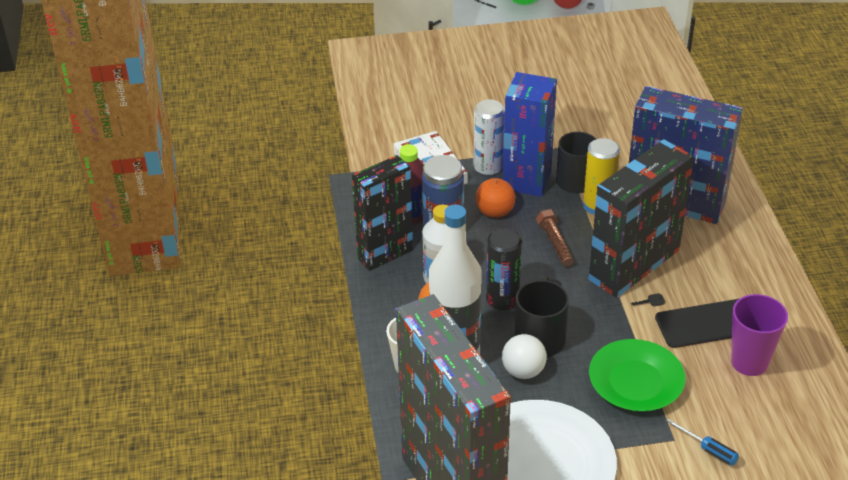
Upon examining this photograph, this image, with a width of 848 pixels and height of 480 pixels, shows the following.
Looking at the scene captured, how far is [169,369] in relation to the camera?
3.218 meters

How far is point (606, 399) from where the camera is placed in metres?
1.952

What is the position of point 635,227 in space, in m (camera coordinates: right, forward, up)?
(0.327, 2.051, 0.019)

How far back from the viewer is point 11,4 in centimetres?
420.6

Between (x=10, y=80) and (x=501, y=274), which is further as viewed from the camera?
(x=10, y=80)

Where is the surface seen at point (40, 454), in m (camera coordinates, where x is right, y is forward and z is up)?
(-0.878, 3.033, -0.491)

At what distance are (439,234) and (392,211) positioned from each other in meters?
0.099

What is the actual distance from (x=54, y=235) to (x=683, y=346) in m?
2.083

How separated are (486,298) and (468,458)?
0.531 metres

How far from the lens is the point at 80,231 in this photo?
3592 mm

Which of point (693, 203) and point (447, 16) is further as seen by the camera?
point (447, 16)

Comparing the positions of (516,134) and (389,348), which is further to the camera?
(516,134)

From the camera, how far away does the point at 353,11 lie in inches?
171.92

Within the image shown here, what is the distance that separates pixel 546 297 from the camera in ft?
6.747

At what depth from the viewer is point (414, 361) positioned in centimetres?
169.4

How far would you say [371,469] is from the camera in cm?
298.6

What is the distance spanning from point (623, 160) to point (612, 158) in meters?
0.204

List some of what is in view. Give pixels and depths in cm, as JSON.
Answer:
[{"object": "box", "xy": [383, 212], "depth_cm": 212.3}]
